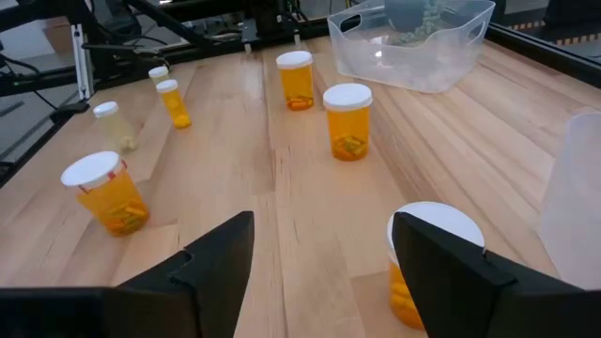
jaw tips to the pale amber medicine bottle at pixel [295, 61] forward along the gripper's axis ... 30 centimeters
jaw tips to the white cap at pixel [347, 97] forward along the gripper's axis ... 19 centimeters
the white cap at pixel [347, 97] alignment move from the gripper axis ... 3 centimeters to the right, then 2 centimeters up
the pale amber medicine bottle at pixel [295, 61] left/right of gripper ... Left
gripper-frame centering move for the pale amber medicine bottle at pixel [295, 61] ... 2 centimeters to the left, then 5 centimeters up
